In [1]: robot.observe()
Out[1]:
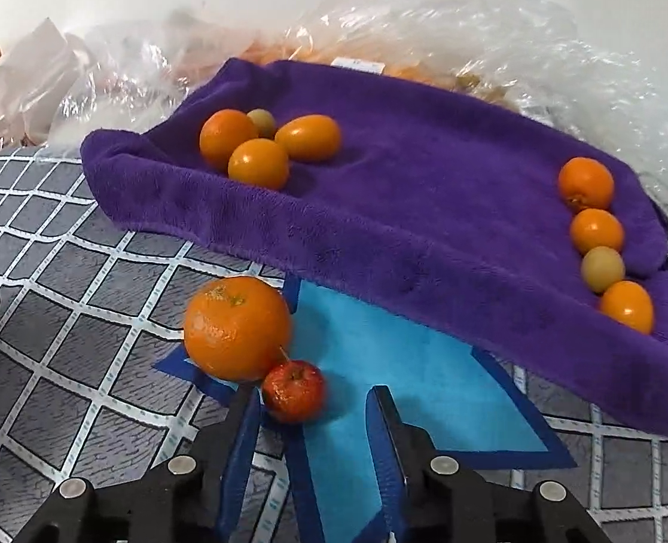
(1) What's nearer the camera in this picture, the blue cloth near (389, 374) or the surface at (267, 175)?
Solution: The blue cloth near (389, 374) is nearer.
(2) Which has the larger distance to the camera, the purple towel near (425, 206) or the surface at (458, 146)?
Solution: Probably the surface at (458, 146).
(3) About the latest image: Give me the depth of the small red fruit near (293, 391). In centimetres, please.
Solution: The depth is 11.6cm.
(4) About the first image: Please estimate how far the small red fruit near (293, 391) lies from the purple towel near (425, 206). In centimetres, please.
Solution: Just about 13.6cm.
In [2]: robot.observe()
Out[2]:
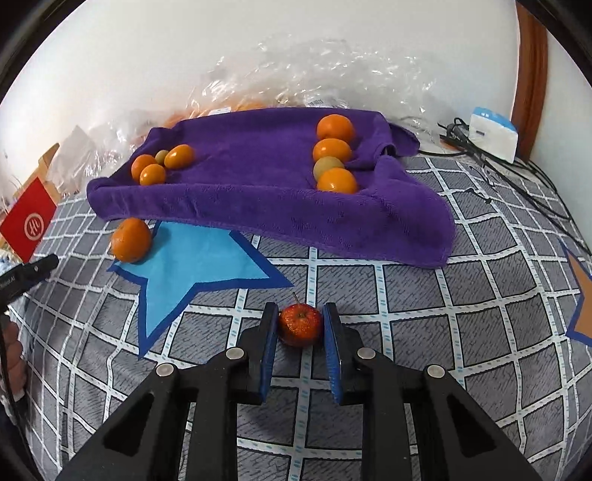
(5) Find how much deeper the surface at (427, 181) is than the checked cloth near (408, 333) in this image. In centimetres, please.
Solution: By about 9.2cm.
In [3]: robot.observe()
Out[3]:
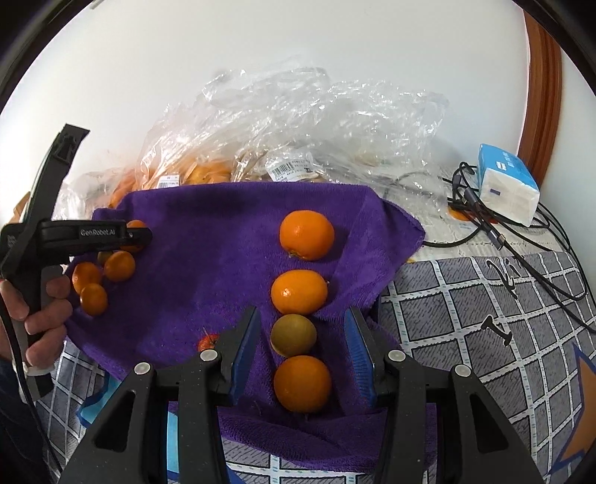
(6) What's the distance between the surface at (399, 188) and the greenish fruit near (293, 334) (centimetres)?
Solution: The distance is about 21.0cm.
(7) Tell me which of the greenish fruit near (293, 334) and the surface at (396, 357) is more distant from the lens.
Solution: The greenish fruit near (293, 334) is farther.
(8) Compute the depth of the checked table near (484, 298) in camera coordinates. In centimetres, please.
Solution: It's roughly 13.8cm from the lens.
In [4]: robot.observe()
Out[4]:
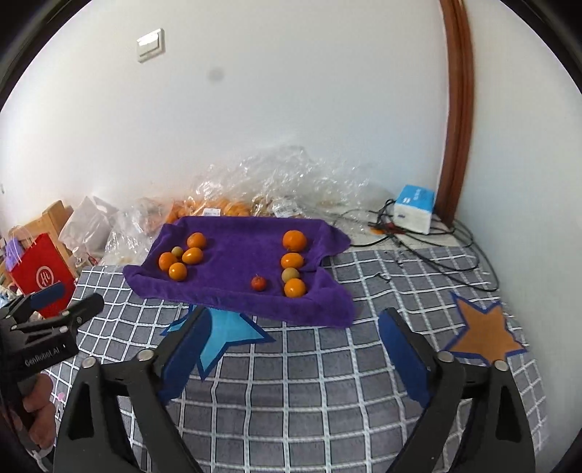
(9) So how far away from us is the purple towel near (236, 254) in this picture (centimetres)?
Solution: Its depth is about 41.5cm.
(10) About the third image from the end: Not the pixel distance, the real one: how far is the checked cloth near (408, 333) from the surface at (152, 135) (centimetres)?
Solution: About 40.9cm.
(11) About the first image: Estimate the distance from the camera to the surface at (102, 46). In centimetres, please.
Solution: About 28.5cm from the camera.
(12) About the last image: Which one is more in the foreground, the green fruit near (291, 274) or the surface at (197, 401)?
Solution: The surface at (197, 401), by the look of it.
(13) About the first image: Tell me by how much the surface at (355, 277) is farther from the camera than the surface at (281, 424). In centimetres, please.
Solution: 3.3cm behind.
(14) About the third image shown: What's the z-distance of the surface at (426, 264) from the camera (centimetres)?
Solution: Maybe 17.2cm.
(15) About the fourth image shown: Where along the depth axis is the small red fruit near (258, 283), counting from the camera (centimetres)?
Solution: Around 33.6cm.
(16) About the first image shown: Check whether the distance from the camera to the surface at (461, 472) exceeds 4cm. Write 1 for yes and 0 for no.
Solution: 1
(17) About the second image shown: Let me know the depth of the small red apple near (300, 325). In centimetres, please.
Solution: It's 10.4cm away.
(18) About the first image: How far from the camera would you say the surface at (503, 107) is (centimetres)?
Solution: Its depth is about 26.0cm.
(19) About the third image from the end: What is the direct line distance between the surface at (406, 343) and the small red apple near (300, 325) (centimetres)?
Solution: About 5.9cm apart.
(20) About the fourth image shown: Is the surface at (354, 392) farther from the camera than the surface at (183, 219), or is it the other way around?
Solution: Farther: the surface at (183, 219)
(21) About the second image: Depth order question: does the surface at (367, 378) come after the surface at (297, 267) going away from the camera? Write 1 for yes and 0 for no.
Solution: 0
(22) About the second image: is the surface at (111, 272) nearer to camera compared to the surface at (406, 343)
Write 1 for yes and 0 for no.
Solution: 0
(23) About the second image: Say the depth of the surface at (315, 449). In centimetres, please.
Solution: It's about 7.2cm away.
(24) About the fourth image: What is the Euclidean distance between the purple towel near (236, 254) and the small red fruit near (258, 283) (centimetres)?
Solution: Best guess: 10.5cm.
